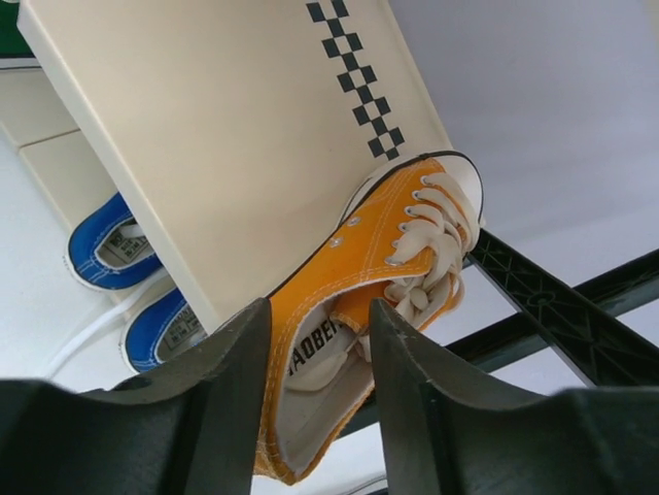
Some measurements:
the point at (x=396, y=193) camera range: 0.228 meters
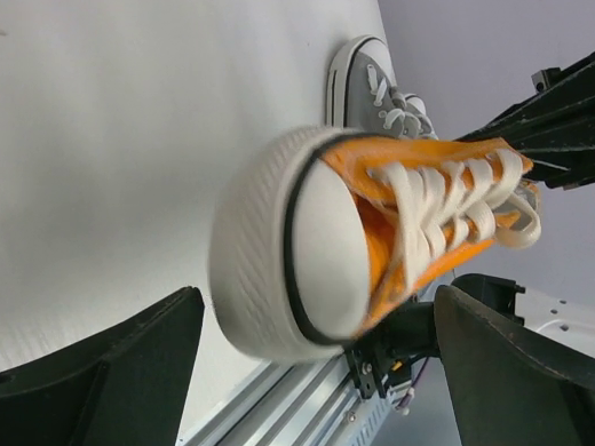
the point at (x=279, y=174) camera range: 0.136 meters
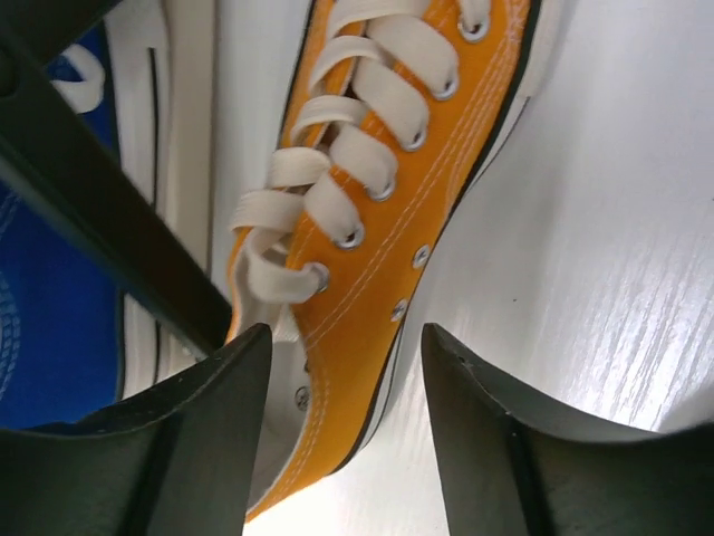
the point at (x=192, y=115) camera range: 0.199 meters
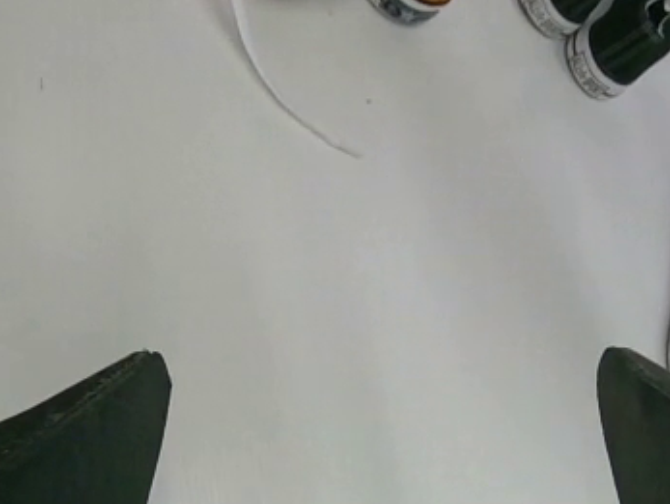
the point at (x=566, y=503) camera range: 0.453 meters
